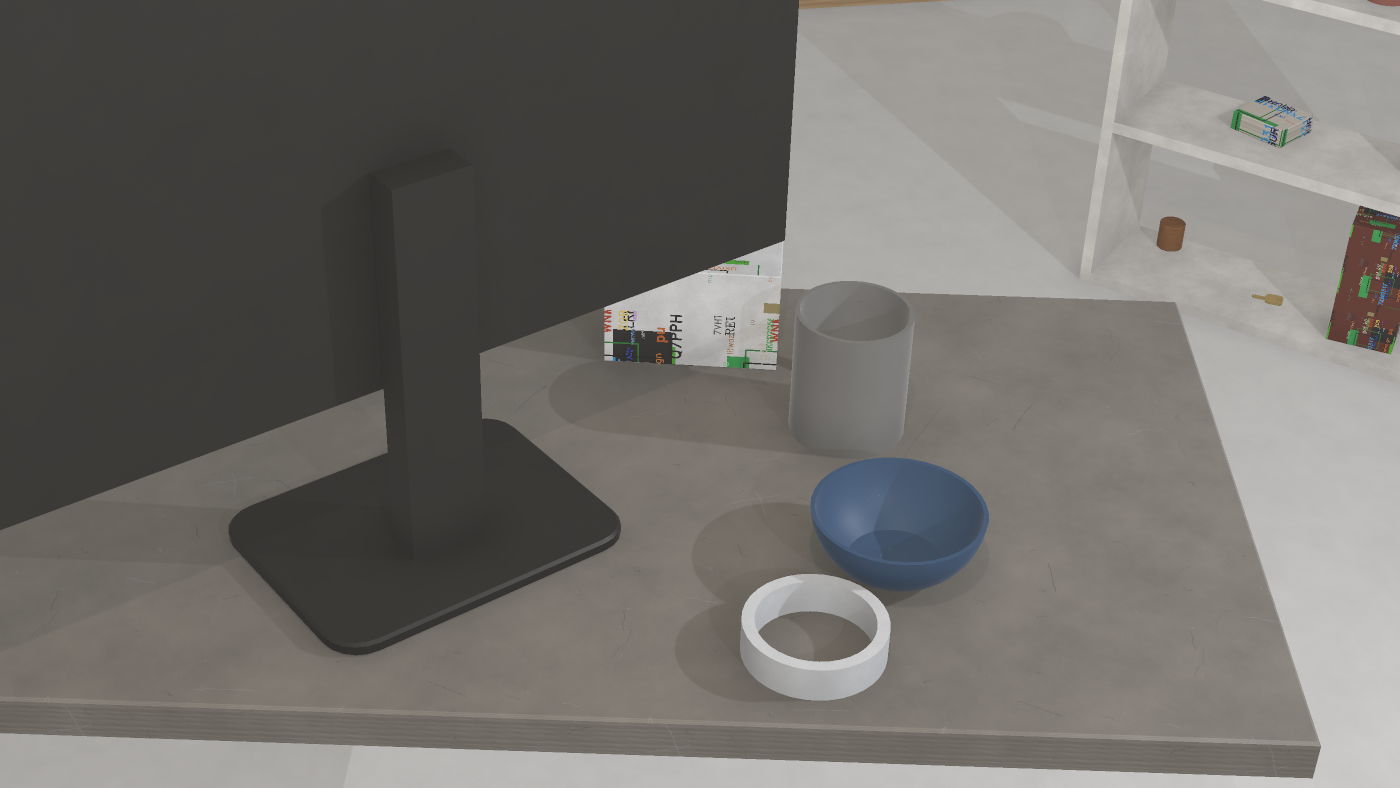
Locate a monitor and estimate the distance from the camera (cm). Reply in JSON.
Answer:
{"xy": [358, 254], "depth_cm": 124.2}

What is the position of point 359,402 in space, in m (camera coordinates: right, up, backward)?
(-0.246, -0.006, -1.517)

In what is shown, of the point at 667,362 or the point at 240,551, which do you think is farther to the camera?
the point at 667,362

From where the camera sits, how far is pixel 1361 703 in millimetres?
2275

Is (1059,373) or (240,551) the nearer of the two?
(240,551)

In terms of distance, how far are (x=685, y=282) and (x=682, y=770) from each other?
78.5 cm

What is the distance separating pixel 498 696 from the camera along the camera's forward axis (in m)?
1.262

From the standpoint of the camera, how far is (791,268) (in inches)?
118.61

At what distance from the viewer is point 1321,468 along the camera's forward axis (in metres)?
2.639

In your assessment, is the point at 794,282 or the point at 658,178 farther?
the point at 794,282

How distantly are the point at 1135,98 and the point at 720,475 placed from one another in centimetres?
163.4

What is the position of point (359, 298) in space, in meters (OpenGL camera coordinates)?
(-0.204, 0.057, -1.257)

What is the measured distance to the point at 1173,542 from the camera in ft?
4.617

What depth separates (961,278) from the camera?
3.003 m

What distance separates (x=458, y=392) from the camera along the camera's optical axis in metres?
1.307

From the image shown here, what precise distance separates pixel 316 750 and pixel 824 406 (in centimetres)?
93.1

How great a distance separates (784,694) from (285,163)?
0.431 m

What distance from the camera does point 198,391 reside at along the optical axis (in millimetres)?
1215
